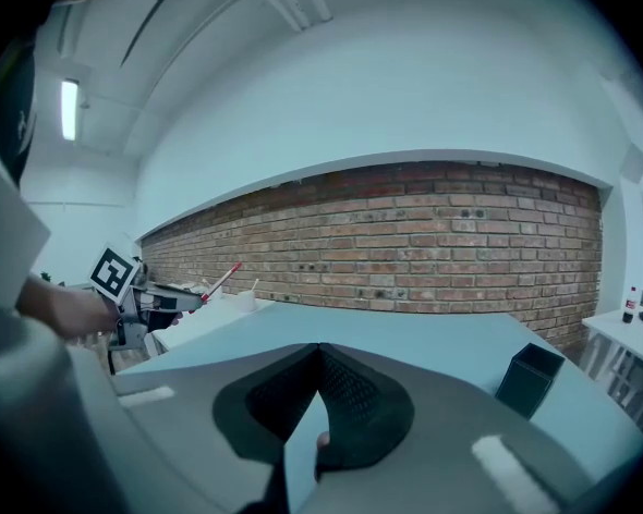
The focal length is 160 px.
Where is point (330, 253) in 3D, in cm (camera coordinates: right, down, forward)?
(4.4, -1.8, 78.6)

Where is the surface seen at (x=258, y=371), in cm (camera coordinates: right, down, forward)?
(-2.9, 5.4, 6.4)

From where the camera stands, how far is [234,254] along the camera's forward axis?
1.040 metres

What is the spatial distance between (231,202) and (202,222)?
0.413 m

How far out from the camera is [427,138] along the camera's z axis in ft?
1.566

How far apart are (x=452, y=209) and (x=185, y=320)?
49.92 inches

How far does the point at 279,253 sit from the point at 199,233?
87.4 cm

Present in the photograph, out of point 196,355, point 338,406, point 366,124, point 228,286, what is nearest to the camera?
point 338,406

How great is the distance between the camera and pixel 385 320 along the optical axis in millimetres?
608

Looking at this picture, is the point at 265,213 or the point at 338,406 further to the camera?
the point at 265,213

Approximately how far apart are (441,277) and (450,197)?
13.27 inches

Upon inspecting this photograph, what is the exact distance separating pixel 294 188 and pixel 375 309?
0.730 m

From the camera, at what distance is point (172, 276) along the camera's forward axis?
1.507 m

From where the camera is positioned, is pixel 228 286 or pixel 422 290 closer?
pixel 422 290

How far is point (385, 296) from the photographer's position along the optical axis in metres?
0.697

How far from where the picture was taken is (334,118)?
601 mm

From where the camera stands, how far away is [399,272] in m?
0.671

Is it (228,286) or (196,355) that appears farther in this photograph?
(228,286)

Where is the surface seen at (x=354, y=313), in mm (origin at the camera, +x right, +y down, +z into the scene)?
(150, 252, 709)

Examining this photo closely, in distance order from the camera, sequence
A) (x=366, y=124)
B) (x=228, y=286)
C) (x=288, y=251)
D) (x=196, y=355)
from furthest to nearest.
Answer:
(x=228, y=286) → (x=288, y=251) → (x=366, y=124) → (x=196, y=355)

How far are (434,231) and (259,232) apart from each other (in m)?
0.901

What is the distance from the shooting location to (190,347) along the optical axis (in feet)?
1.327

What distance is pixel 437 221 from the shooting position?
601 mm
